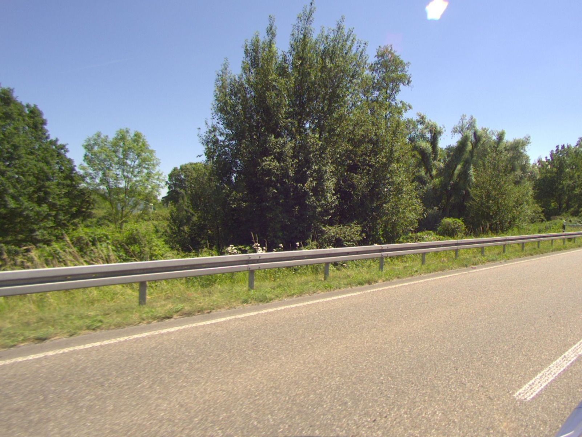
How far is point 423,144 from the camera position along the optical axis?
48.5m

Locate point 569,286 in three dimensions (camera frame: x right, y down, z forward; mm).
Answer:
(5947, 1388, 7417)

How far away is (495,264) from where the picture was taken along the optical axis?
11.1 meters

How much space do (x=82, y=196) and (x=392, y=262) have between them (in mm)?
27311

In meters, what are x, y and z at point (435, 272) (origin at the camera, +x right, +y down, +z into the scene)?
(3.87, 1.38, 9.51)

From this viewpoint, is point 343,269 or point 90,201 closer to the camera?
point 343,269

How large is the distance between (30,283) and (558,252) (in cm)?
1752

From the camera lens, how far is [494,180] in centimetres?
2724

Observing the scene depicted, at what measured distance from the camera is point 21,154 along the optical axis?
1039 inches

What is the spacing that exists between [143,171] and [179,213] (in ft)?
63.4

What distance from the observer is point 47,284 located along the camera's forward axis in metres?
5.01

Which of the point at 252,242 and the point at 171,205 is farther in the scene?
the point at 171,205

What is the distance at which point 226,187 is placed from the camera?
12.1 m

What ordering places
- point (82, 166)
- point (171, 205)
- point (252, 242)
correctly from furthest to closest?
point (82, 166), point (171, 205), point (252, 242)

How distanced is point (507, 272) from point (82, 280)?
968cm

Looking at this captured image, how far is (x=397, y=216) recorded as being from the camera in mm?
14099

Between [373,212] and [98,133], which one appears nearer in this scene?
[373,212]

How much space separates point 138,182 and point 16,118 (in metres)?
9.05

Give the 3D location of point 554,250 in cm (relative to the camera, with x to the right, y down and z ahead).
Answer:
(1163, 135, 1540)

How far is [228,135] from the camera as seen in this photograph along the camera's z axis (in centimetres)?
1239

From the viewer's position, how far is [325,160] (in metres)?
11.5

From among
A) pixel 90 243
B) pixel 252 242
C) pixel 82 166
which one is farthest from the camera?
pixel 82 166

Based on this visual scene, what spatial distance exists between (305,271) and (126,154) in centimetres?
2670
